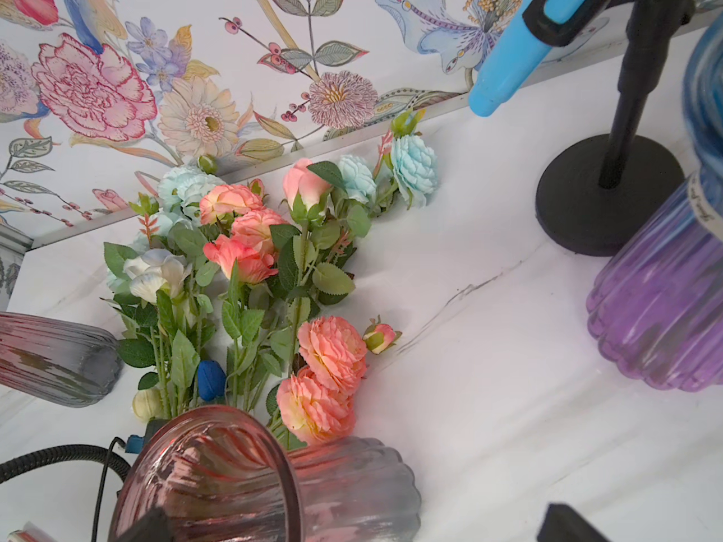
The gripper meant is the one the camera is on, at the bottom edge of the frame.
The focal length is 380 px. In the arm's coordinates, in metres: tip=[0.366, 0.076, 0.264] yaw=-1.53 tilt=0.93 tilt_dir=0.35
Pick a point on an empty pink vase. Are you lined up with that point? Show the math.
Empty pink vase: pixel (224, 524)
Spot straight below the gripper: (469, 509)
Error right in the image ~ -0.098 m
Error up in the image ~ -0.004 m
Image right, in the arm's axes = (cos(yaw), sin(yaw)) = (cos(-1.53), sin(-1.53)) = (0.041, -0.999)
Image up, in the arm's axes = (-sin(yaw), cos(yaw)) = (0.999, 0.041)
Move = error right * image right + error up * image up = -0.098 * (0.041, -0.999) + (-0.004) * (0.999, 0.041) = (-0.008, 0.098) m
Goal = tip + move = (0.366, 0.076) + (-0.008, 0.098) = (0.358, 0.174) m
Distance to move = sqrt((-0.008)**2 + 0.098**2) = 0.098 m
Lined up (within 0.02 m)? 0.098 >= 0.02, so no
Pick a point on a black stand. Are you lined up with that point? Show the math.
Black stand: pixel (609, 198)
Spot straight below the gripper: (469, 509)
Error right in the image ~ 0.147 m
Error up in the image ~ 0.233 m
Image right, in the arm's axes = (cos(yaw), sin(yaw)) = (cos(-1.53), sin(-1.53)) = (0.041, -0.999)
Image up, in the arm's axes = (-sin(yaw), cos(yaw)) = (0.999, 0.041)
Move = error right * image right + error up * image up = 0.147 * (0.041, -0.999) + 0.233 * (0.999, 0.041) = (0.239, -0.137) m
Goal = tip + move = (0.366, 0.076) + (0.239, -0.137) = (0.605, -0.061) m
Distance to move = sqrt(0.239**2 + (-0.137)**2) = 0.275 m
Lined up (within 0.02 m)? 0.275 >= 0.02, so no
